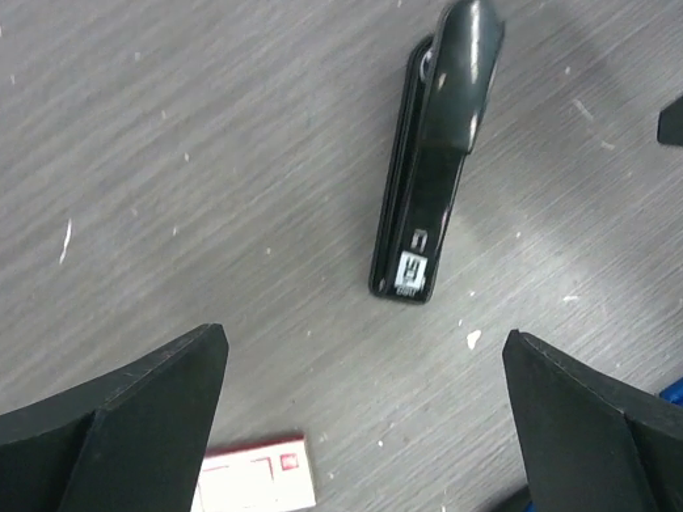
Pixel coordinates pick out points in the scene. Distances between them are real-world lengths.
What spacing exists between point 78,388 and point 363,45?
10.26 inches

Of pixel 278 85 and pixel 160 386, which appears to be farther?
pixel 278 85

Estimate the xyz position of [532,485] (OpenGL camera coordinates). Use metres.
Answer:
(0.047, -0.056, -0.120)

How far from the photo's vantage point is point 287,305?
300 mm

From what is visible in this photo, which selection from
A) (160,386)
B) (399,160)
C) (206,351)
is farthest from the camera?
(399,160)

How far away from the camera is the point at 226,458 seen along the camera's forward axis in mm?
287

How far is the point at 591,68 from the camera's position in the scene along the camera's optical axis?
30.5 cm

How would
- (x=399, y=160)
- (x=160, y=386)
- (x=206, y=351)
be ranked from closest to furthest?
(x=160, y=386) → (x=206, y=351) → (x=399, y=160)

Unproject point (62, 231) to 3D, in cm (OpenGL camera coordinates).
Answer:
(-15.8, 1.4, -30.0)

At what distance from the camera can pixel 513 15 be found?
0.305 metres

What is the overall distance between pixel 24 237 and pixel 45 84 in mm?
87

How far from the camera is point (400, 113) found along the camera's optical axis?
0.989ft

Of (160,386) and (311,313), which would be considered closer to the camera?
(160,386)

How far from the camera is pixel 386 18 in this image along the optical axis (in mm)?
304

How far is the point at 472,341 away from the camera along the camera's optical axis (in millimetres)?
301

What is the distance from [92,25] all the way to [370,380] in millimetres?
257

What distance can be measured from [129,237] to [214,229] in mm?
48

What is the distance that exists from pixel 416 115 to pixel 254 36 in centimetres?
10.3

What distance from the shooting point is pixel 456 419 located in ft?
0.984

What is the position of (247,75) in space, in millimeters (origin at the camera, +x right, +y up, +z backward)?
(-54, 103, -303)

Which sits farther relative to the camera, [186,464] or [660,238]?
[660,238]

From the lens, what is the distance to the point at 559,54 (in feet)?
1.000
